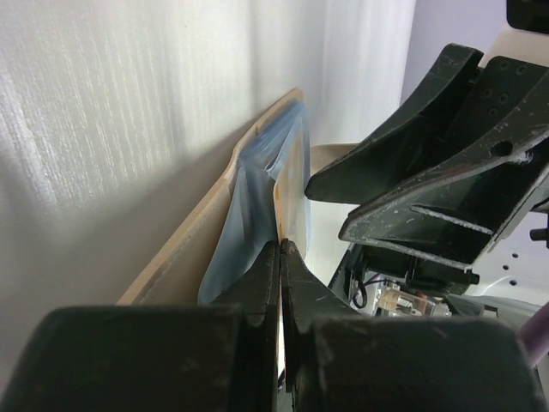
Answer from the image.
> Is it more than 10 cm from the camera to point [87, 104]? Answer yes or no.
No.
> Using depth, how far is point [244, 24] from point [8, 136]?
Estimated: 9.5 cm.
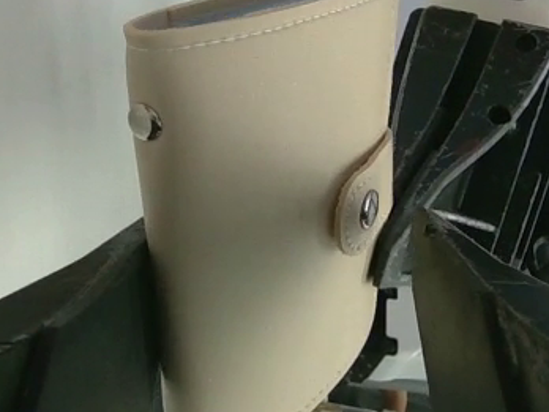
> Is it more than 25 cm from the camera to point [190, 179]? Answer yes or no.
No.
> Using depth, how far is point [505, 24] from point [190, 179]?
Estimated: 16.8 cm.
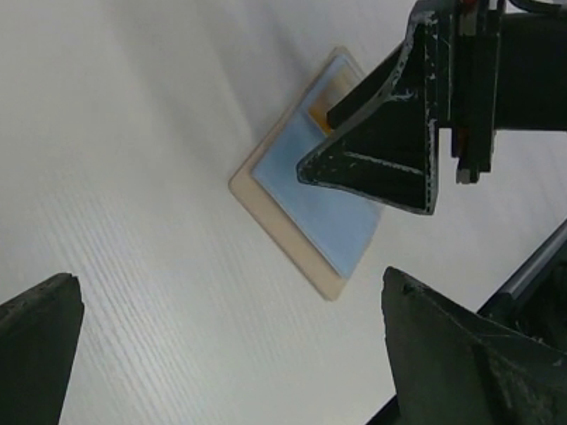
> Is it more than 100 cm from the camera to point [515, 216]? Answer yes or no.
No.
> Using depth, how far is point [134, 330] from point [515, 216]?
Estimated: 39.5 cm.
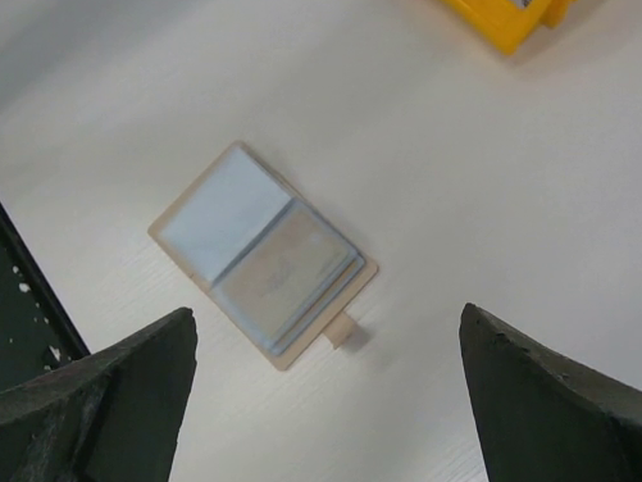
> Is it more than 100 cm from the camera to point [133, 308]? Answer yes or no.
No.
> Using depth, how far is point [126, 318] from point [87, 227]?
Estimated: 8.6 cm.
